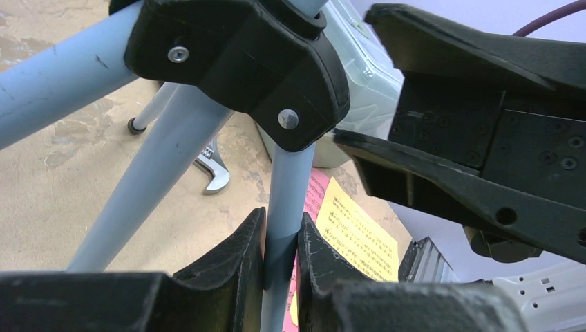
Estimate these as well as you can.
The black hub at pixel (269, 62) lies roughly 0.090 meters from the fingertips.
